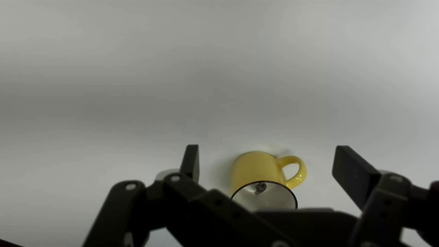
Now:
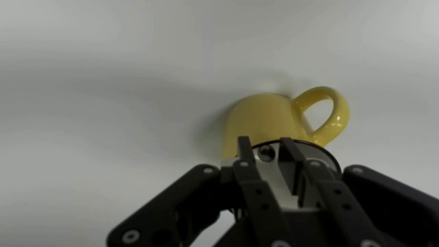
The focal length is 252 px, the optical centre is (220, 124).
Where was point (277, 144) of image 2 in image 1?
[267, 183]
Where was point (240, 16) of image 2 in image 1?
[258, 109]
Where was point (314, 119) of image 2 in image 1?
[288, 173]
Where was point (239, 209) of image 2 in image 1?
on the gripper
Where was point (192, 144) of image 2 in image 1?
[209, 174]
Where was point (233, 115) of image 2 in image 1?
[241, 161]
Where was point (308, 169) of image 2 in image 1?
on the gripper
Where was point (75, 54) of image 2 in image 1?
[159, 107]
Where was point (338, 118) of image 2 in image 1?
[300, 175]
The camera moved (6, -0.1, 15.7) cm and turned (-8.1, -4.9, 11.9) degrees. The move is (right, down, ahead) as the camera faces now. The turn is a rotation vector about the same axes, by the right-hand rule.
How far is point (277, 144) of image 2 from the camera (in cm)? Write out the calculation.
In image 1: (267, 183)
Lens distortion: small
Without the rotation = (267, 183) rotated by (8.1, 4.9, -11.9) degrees = (296, 134)
Disparity in x = 296 − 277 = 19 px
Pixels from centre = 296 − 220 = 76 px
Depth = (focal length × move right − pixels from centre × move ahead) / disparity = (252 × 6 − 76 × 15.7) / 19 = (1512 − 1193.2) / 19 = 318.8 / 19 = 16.8 cm
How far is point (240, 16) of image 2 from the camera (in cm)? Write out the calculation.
In image 1: (258, 109)
Lens distortion: small
Without the rotation = (258, 109) rotated by (8.1, 4.9, -11.9) degrees = (273, 62)
Disparity in y = 62 − 16 = 46 px
Pixels from centre = 62 − 124 = -62 px
Depth = (focal length × move down − pixels from centre × move ahead) / disparity = (252 × (-0.1) − (-62) × 15.7) / 46 = (-25.2 − (-973.4)) / 46 = 948.2 / 46 = 20.6 cm
